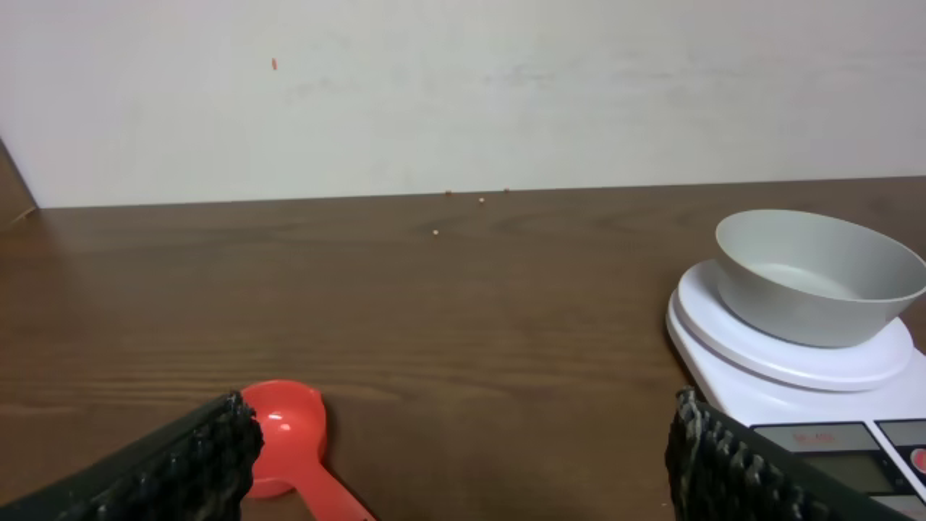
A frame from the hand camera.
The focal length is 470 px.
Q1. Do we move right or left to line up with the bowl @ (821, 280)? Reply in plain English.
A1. In this image, the bowl sits on the gripper's right.

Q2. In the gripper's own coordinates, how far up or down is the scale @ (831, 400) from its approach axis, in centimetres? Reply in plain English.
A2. The TCP, moving up or down in the end effector's frame to center on the scale @ (831, 400), needs to go 12.3 centimeters down.

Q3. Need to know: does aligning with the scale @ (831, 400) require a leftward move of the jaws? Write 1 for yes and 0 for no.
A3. 0

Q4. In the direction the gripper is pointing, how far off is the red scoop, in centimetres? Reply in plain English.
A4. In the gripper's forward direction, the gap from the tips to the red scoop measures 14.8 centimeters.

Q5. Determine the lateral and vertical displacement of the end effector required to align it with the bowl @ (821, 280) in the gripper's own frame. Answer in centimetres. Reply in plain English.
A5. To line the gripper up with the bowl @ (821, 280) in its own frame, it should move 26.4 centimeters right and 9.3 centimeters down.

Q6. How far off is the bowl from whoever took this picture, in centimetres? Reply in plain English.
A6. Seen from the camera, the bowl lies at a depth of 34.7 centimeters.

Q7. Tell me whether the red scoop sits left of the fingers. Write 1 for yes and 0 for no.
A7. 1

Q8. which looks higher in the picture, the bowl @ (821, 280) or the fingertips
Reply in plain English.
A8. The bowl @ (821, 280) is higher in the picture.

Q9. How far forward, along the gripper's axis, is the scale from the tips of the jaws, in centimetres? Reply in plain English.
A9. Ignoring sideways offset, the scale is ahead of the fingertips along the approach axis by 14.2 centimeters.

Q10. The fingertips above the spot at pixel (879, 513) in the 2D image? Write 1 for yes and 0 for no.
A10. 1.

